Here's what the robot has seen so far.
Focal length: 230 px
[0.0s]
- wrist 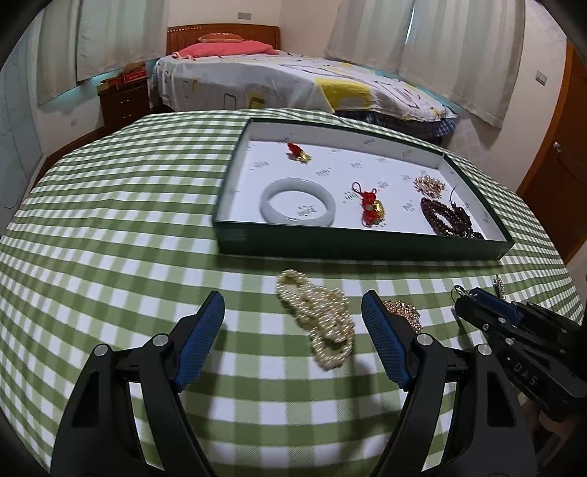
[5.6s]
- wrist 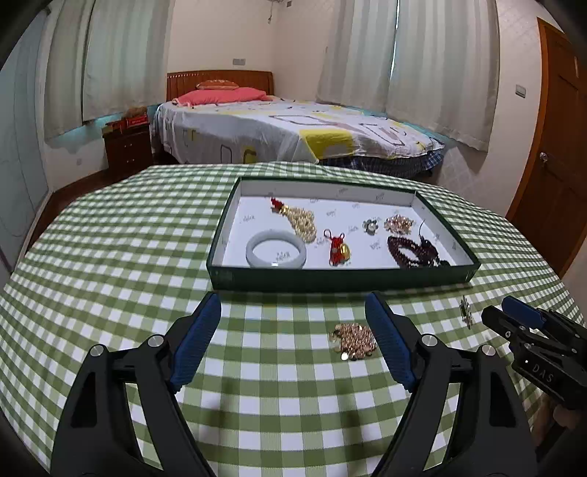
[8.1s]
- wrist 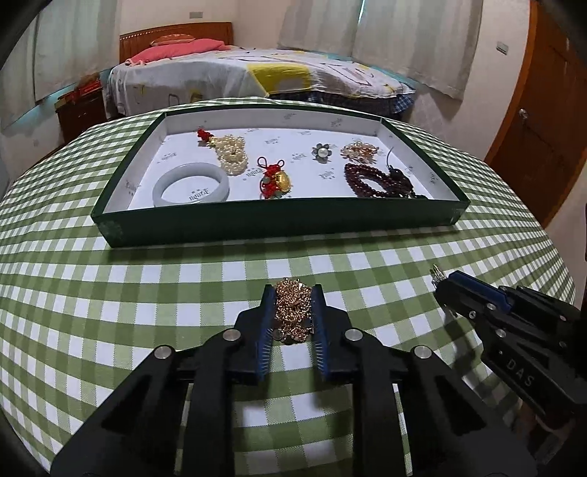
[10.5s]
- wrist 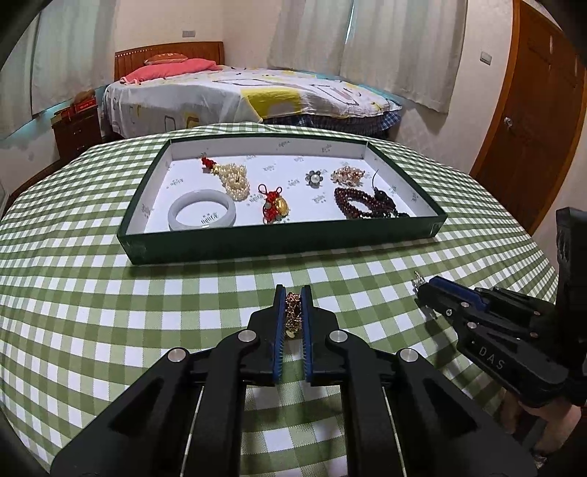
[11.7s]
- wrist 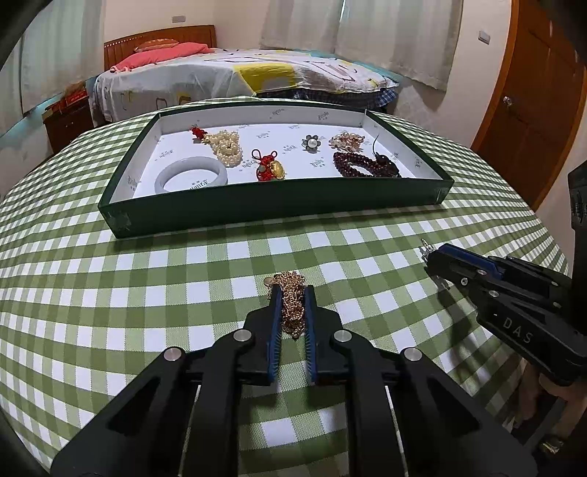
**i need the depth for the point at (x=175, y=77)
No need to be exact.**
508mm

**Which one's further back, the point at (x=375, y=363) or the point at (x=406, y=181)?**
The point at (x=406, y=181)

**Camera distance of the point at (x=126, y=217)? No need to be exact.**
125mm

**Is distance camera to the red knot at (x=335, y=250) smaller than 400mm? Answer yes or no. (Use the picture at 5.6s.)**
Yes

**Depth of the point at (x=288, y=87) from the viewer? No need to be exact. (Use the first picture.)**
493mm

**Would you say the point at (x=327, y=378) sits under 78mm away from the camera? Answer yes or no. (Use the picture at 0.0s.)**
No

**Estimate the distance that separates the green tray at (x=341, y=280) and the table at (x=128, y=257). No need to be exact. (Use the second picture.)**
251mm

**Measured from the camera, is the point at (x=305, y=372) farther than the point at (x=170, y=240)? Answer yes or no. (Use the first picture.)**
No

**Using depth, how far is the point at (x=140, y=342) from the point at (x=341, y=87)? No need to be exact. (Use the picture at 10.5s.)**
1408mm

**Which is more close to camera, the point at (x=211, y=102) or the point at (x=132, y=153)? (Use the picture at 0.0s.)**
The point at (x=132, y=153)

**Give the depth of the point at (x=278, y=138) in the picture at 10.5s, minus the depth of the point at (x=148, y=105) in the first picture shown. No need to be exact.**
-1074mm

